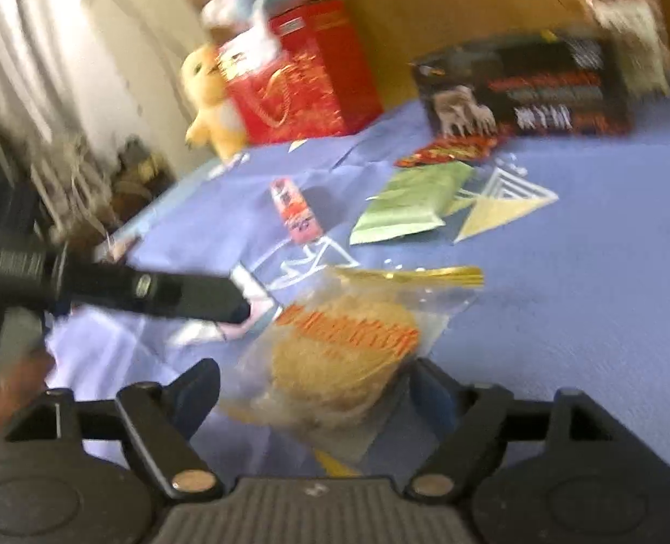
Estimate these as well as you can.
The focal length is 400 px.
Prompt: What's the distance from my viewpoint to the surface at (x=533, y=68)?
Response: 262 millimetres, roughly.

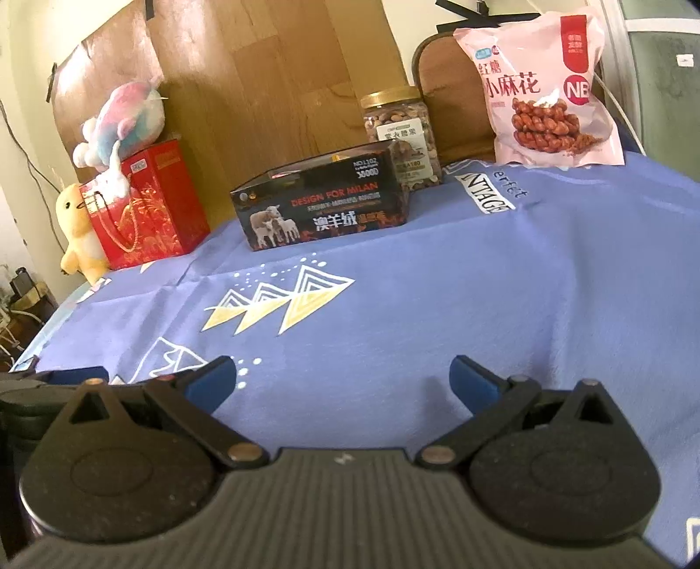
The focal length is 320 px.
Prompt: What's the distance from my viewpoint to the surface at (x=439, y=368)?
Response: 169 millimetres, roughly.

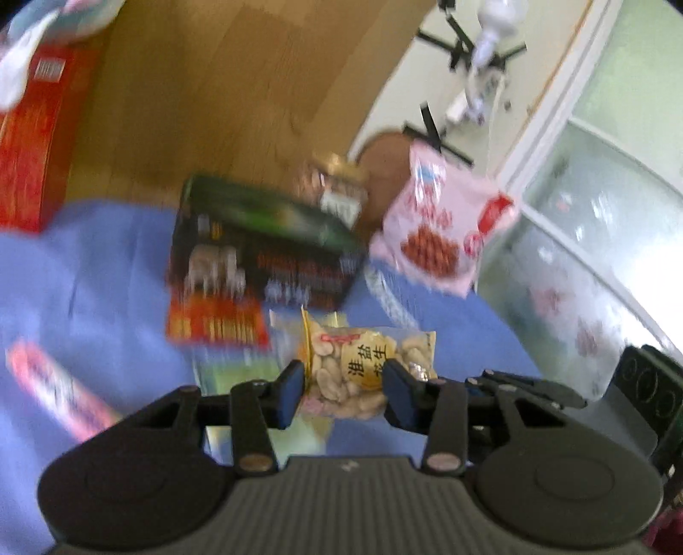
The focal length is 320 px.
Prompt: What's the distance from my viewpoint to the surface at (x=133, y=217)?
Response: 316 millimetres, roughly.

